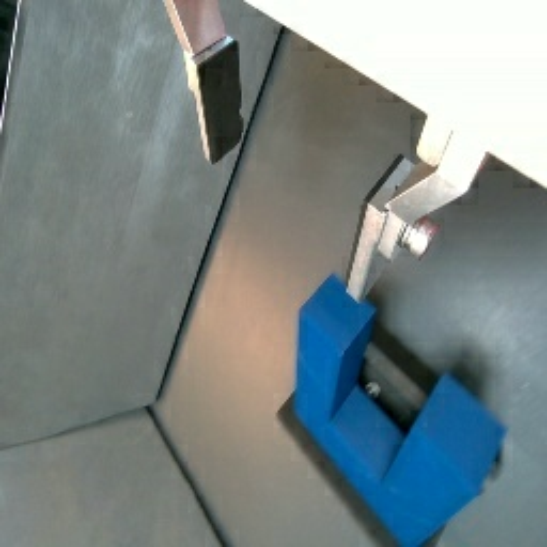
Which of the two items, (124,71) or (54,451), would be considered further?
(54,451)

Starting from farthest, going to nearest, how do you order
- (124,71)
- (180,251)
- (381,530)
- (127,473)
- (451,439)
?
(127,473), (180,251), (124,71), (381,530), (451,439)

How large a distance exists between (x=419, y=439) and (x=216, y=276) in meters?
0.238

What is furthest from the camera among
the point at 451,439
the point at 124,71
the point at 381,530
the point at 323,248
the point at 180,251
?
the point at 180,251

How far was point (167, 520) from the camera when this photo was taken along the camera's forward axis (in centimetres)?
34.6

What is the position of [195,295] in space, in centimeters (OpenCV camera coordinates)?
(-7.9, 1.9, 36.6)

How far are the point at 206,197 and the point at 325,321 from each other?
7.67 inches

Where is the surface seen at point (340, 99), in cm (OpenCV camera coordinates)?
(5.9, -10.6, 26.9)

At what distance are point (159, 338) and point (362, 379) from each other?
0.227 m

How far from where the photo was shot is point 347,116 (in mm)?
266

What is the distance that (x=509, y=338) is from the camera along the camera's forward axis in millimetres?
204

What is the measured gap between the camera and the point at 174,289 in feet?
1.172

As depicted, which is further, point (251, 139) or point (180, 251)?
point (180, 251)

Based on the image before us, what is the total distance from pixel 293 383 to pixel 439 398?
5.97 inches

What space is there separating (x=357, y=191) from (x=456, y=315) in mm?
97

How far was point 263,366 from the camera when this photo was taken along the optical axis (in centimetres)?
31.2

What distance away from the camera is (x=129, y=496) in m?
0.361

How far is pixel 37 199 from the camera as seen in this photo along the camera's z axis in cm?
32.2

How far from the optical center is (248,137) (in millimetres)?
324

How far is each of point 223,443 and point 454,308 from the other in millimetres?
237

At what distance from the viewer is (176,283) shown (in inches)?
13.98

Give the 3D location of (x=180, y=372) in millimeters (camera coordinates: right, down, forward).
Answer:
(-99, 85, 379)
